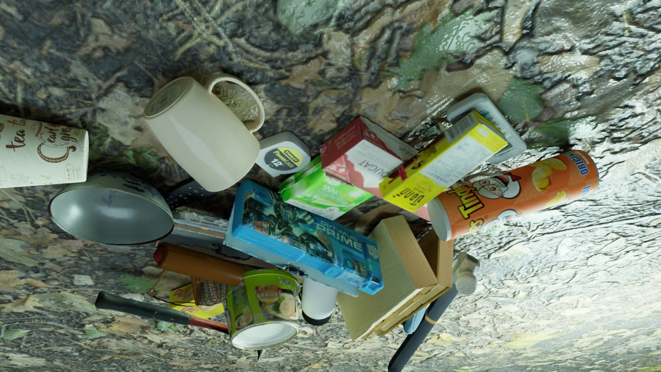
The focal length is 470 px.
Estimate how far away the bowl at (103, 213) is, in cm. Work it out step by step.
Opposite edges: (48, 210), (171, 210)
True size across the line of sight ≈ 16.2 cm
Size in pixels = 171 - 48 = 123 px
Depth = focal length * true size / size in pixels = 470 * 16.2 / 123 = 61.9 cm
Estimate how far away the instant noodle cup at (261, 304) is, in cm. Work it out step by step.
Opposite edges: (261, 269), (261, 350)
True size across the line of sight ≈ 14.2 cm
Size in pixels = 350 - 269 = 81 px
Depth = focal length * true size / size in pixels = 470 * 14.2 / 81 = 82.4 cm
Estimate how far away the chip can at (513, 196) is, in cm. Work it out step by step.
Opposite edges: (430, 220), (596, 167)
True size across the line of sight ≈ 22.9 cm
Size in pixels = sqrt((596 - 430)^2 + (220 - 167)^2) = 174 px
Depth = focal length * true size / size in pixels = 470 * 22.9 / 174 = 61.9 cm
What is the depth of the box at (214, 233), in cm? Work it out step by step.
Opposite edges: (161, 239), (276, 266)
True size across the line of sight ≈ 18.1 cm
Size in pixels = sqrt((276 - 161)^2 + (266 - 239)^2) = 118 px
Depth = focal length * true size / size in pixels = 470 * 18.1 / 118 = 72.1 cm
